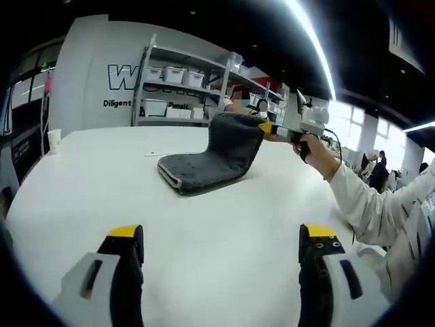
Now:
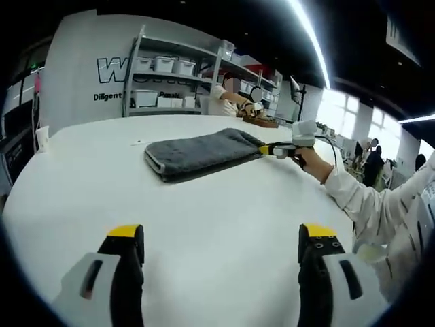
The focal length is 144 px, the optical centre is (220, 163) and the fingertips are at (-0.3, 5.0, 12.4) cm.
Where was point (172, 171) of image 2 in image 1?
[188, 186]
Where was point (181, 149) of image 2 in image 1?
[194, 163]
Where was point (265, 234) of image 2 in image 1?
[271, 242]
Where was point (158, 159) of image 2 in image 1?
[173, 174]
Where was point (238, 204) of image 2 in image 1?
[248, 216]
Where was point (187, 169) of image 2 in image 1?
[201, 184]
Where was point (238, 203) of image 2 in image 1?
[248, 215]
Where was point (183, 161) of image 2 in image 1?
[197, 176]
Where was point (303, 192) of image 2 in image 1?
[307, 201]
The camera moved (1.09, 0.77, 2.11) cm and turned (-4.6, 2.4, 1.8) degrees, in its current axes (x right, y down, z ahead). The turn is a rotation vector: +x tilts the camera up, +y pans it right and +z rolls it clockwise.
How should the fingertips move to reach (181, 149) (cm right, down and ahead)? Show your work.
Match in image 1: (194, 163)
Lens distortion: small
Corrected for the turn = (194, 163) rotated by (4.6, -2.4, -1.8) degrees = (187, 152)
Disparity in x = 187 - 181 = 6 px, too small to triangulate
Depth by eye ~ 33.6 cm
Right of the camera ~ -9.3 cm
Down from the camera ~ -3.4 cm
From the fingertips = (right, down, depth) - fingertips = (-9.3, -3.4, 33.6) - (-0.3, 5.0, 12.4) = (-9.0, -8.4, 21.2) cm
Between the fingers? no
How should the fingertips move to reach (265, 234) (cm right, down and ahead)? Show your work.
Match in image 1: (271, 242)
Lens distortion: too large to triangulate
Depth by eye ~ 17.4 cm
Right of the camera ~ 6.1 cm
Down from the camera ~ 9.6 cm
From the fingertips = (right, down, depth) - fingertips = (6.1, 9.6, 17.4) - (-0.3, 5.0, 12.4) = (6.4, 4.6, 5.0) cm
Between the fingers? no
